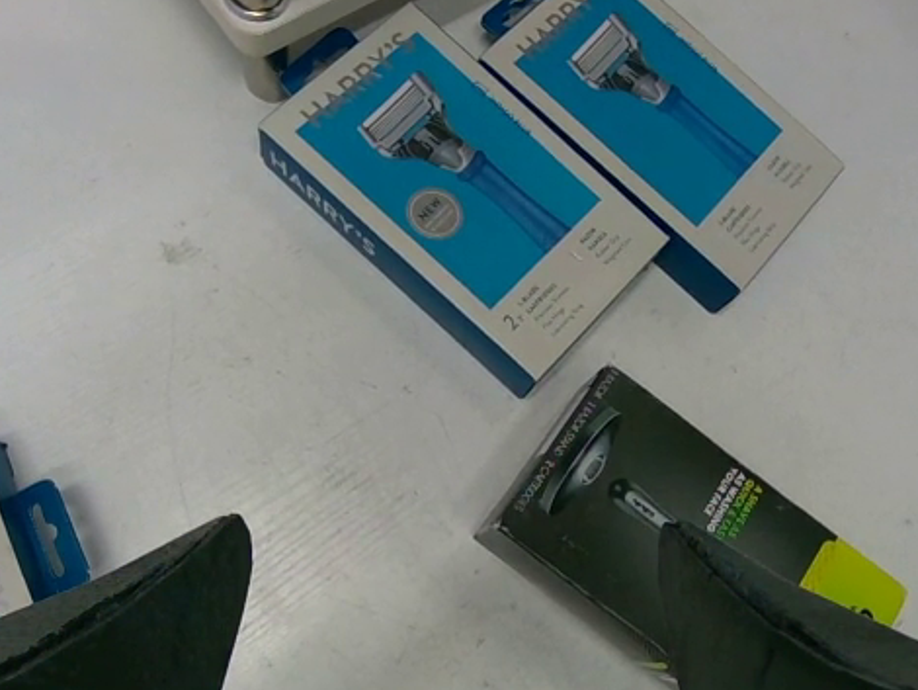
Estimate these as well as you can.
Fingertips to the light blue razor pack at (x=596, y=53): how far? -> approximately 366 mm
